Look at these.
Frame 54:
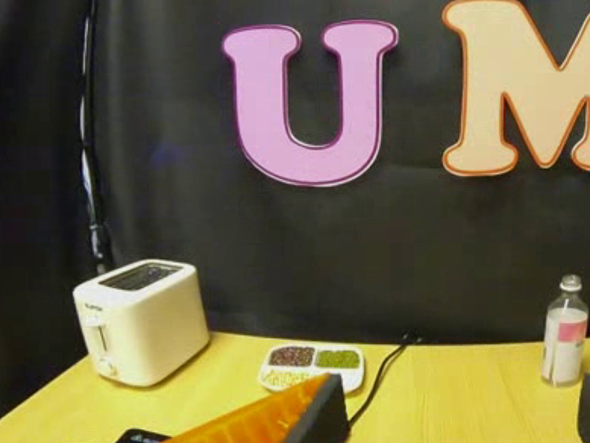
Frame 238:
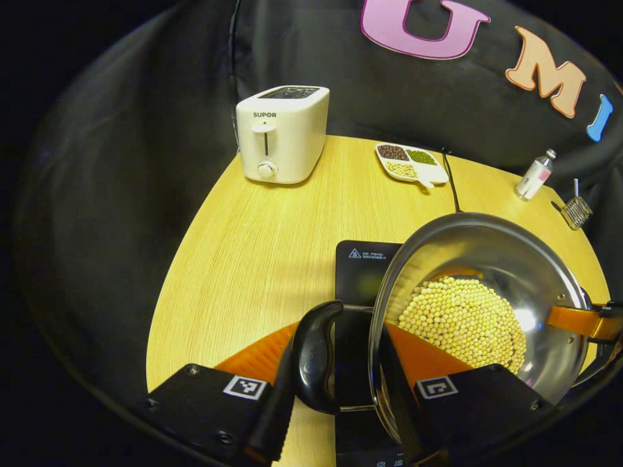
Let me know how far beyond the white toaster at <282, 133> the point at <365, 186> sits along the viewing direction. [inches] Around 3.8 inches
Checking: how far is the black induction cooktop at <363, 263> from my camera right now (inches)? Around 9.2 inches
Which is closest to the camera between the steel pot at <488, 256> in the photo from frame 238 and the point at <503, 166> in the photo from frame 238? The steel pot at <488, 256> in the photo from frame 238
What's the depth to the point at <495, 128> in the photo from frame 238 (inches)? Around 15.2 inches
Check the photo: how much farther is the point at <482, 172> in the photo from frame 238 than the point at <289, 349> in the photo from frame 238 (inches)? Around 14.2 inches
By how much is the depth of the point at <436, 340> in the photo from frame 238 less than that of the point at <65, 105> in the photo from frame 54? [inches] 27.6 inches
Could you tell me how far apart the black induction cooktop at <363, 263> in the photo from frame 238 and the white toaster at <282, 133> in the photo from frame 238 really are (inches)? Around 9.5 inches
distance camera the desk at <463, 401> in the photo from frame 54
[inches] Around 23.2 inches
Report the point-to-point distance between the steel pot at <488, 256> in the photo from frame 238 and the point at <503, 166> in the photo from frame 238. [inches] Around 22.7 inches
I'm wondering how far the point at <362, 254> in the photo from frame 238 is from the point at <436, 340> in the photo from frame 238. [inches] Around 5.2 inches
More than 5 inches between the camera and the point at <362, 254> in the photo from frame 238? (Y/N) Y
